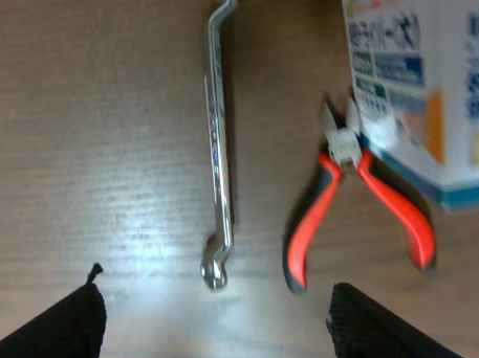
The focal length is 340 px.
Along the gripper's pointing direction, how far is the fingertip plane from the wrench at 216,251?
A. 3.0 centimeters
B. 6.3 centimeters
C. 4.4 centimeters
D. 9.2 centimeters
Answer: D.
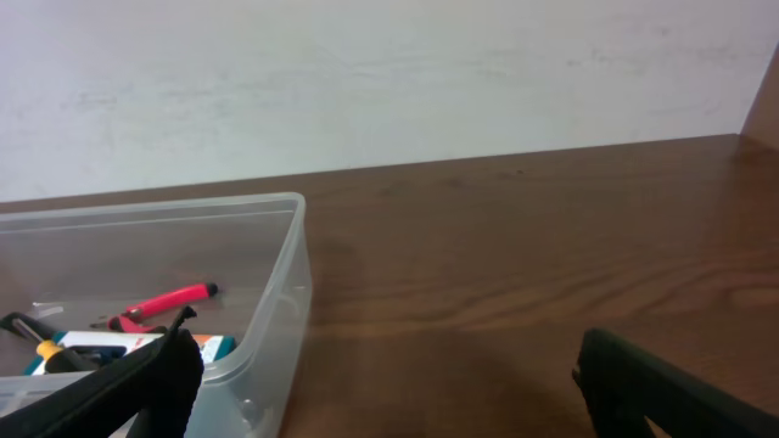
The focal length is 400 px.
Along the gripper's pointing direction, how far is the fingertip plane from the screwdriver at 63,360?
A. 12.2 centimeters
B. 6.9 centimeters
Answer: A.
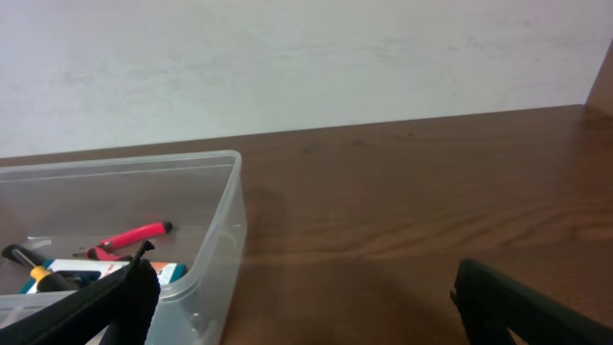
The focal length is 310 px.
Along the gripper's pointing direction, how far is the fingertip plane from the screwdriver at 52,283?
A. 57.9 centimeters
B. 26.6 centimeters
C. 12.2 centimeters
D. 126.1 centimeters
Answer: C.
